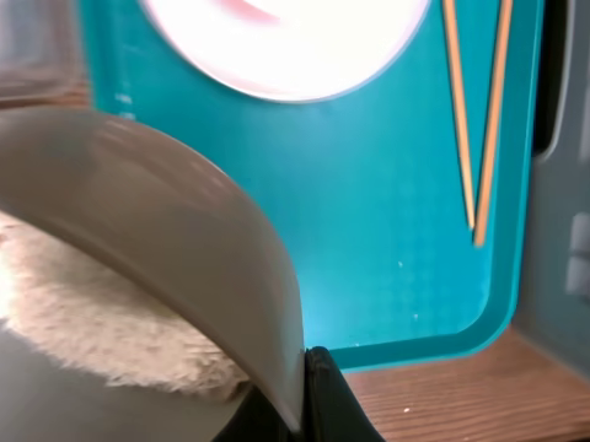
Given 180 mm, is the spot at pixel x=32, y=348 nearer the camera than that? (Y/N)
Y
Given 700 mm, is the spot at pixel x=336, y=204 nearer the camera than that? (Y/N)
Y
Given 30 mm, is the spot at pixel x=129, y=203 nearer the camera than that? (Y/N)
N
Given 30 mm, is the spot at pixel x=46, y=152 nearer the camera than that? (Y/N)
N
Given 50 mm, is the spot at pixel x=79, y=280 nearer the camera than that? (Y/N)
N
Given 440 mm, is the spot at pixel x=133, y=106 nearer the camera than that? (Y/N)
Y
